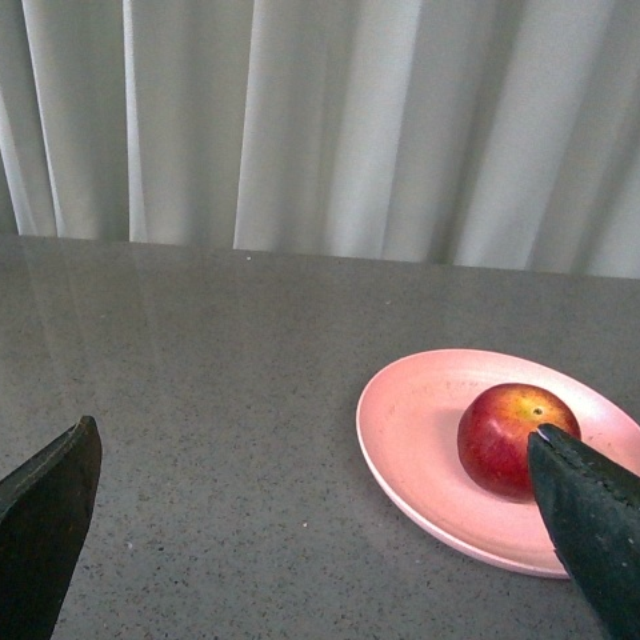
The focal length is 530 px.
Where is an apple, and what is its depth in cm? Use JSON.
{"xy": [499, 419], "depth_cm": 36.1}
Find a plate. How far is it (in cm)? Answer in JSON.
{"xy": [414, 403], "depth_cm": 46.4}
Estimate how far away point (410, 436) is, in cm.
43.1
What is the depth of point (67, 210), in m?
0.749
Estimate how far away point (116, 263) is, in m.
0.720
